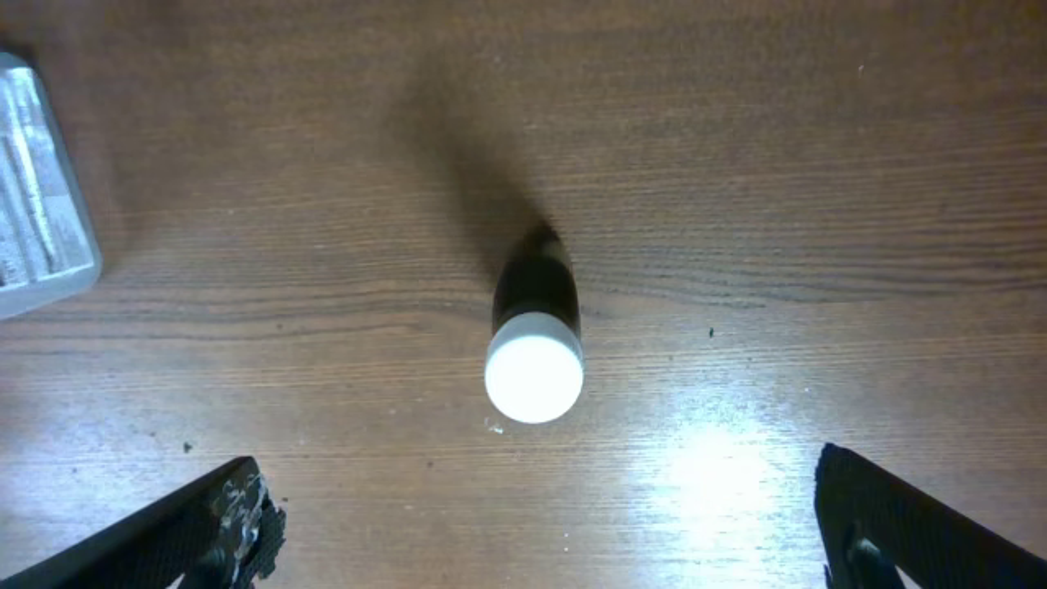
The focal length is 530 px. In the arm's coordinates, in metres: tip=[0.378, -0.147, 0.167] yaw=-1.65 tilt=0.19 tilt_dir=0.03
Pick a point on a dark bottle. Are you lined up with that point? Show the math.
Dark bottle: at (535, 368)
Spot straight below the gripper: (524, 364)
Gap right in the picture ≈ 0.003 m
Gap up in the picture ≈ -0.002 m
Picture right, in the arm's axes = (cos(yaw), sin(yaw)) = (cos(-1.65), sin(-1.65)) = (-0.079, -0.997)
Picture up, in the arm's axes = (-sin(yaw), cos(yaw)) = (0.997, -0.079)
Move = gap right × picture right + gap up × picture up = 0.003 × (-0.079, -0.997) + (-0.002) × (0.997, -0.079) = (-0.002, -0.003) m
Target = tip + move = (0.378, -0.147) + (-0.002, -0.003) = (0.376, -0.150) m
Distance to move = √((-0.002)² + (-0.003)²) = 0.004 m
Lined up (within 0.02 m)? 0.004 < 0.02, so yes
